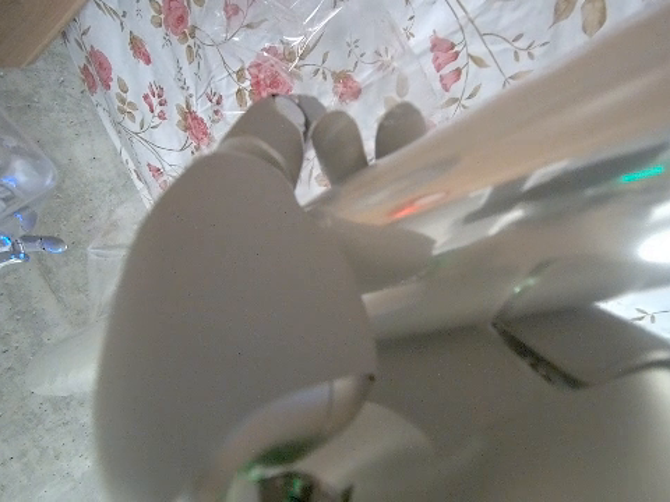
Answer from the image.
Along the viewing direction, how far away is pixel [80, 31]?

56.9 centimetres

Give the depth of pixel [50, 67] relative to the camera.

70.5 centimetres

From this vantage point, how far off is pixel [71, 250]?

71.7 centimetres

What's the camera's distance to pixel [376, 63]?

38.7 centimetres

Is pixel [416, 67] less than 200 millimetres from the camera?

No

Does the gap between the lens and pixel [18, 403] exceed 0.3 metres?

Yes

